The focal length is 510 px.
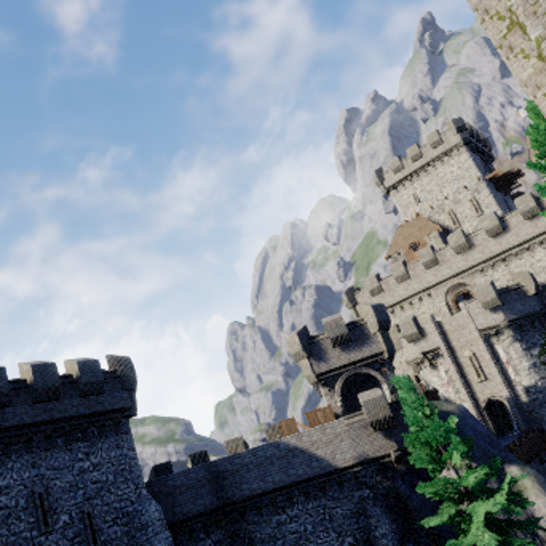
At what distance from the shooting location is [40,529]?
2026cm

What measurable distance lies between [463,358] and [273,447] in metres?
22.4

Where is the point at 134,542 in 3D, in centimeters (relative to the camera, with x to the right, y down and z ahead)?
(-675, 1315, 2336)

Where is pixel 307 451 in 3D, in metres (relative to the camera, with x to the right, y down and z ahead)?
(1.84, 10.54, 29.89)

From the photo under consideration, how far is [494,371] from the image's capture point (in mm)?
43788

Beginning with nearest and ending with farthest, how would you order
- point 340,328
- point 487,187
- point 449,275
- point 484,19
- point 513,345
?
1. point 484,19
2. point 340,328
3. point 513,345
4. point 449,275
5. point 487,187

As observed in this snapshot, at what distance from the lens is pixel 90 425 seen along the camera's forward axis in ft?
80.4

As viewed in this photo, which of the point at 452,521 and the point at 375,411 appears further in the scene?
the point at 375,411

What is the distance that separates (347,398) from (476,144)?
40.6 metres

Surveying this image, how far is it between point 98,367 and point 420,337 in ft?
101

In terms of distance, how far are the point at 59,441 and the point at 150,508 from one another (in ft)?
19.3

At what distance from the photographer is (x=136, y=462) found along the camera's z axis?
84.0 feet

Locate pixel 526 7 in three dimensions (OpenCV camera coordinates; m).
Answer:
(6.19, -6.60, 14.36)

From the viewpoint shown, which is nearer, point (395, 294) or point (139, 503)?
point (139, 503)

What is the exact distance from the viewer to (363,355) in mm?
35177

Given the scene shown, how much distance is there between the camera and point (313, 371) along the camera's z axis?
1387 inches

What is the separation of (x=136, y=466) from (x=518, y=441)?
87.5 ft

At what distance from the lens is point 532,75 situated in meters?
15.2

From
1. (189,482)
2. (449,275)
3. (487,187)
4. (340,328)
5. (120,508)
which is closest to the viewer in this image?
(120,508)

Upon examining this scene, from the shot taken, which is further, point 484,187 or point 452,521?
point 484,187

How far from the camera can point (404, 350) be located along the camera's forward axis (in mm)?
50187

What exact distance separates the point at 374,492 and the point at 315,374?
8.55 m

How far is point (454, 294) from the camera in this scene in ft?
167
